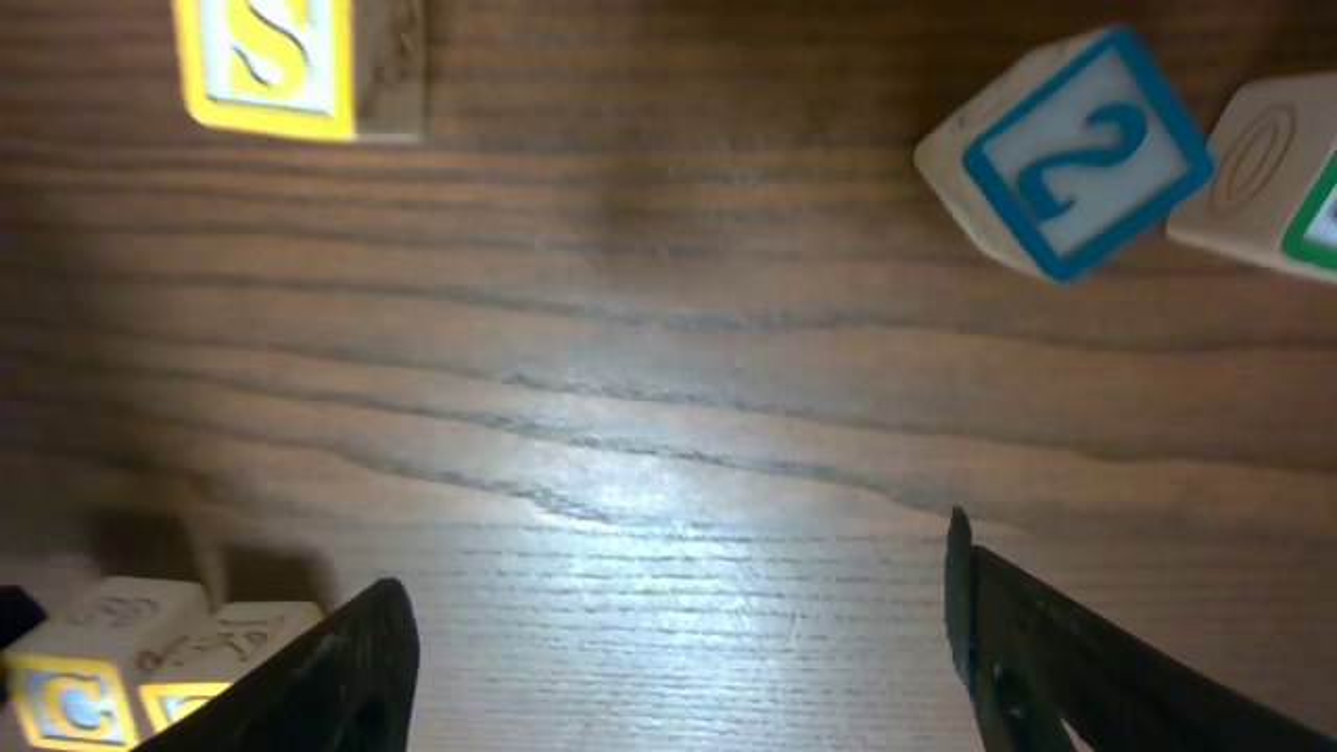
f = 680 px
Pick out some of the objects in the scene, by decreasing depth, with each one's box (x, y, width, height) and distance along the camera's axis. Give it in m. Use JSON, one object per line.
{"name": "wooden alphabet block", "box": [140, 602, 182, 129], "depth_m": 0.174}
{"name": "wooden alphabet block", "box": [2, 577, 205, 173], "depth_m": 0.162}
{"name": "wooden alphabet block", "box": [1168, 73, 169, 209], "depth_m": 0.112}
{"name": "wooden alphabet block", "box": [173, 0, 253, 142], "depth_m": 0.112}
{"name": "wooden alphabet block", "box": [915, 27, 299, 255], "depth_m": 0.106}

